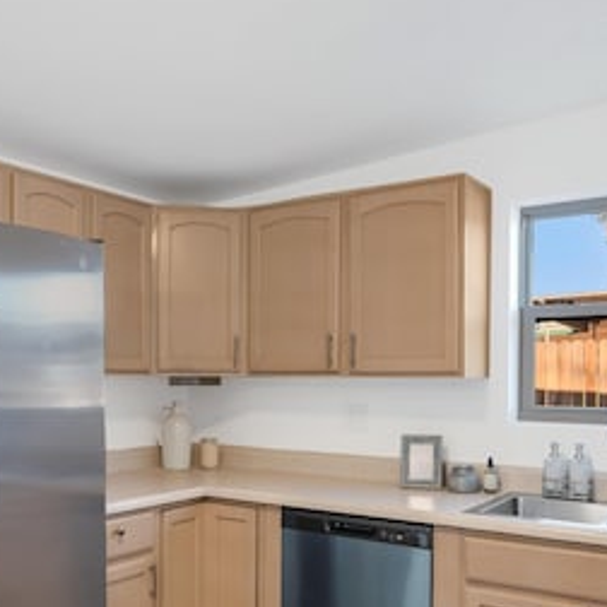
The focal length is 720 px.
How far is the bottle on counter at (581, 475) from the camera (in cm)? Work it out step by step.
Edge pixels: (582, 443), (582, 501)
Actual span ≈ 21.3 cm
Apparent span = 501 - 443 = 58 px
Depth = focal length × actual span / apparent span = 720 × 21.3 / 58 = 264.4 cm
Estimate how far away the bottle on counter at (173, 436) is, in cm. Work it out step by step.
Edge pixels: (175, 402), (175, 471)
Actual span ≈ 34.8 cm
Apparent span = 471 - 402 = 69 px
Depth = focal length × actual span / apparent span = 720 × 34.8 / 69 = 363.1 cm
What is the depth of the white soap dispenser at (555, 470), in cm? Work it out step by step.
Edge pixels: (555, 441), (555, 498)
Actual span ≈ 21.3 cm
Apparent span = 498 - 441 = 57 px
Depth = focal length × actual span / apparent span = 720 × 21.3 / 57 = 269.1 cm
